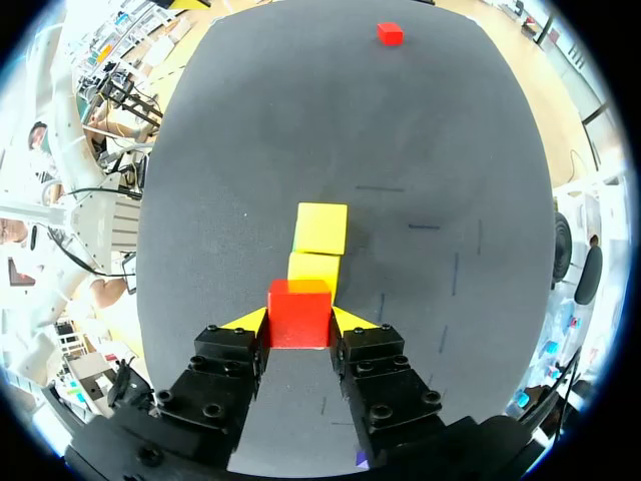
Find the depth of the spot at pixel (x=161, y=250).
A) 0.131m
B) 0.264m
B
What is the distance between the camera and the red cube at pixel (x=298, y=308)?
A) 0.135m
B) 0.093m
C) 0.195m
B
How far is the spot at pixel (x=296, y=236) from me, looking through this camera?
A) 0.132m
B) 0.063m
C) 0.030m
A
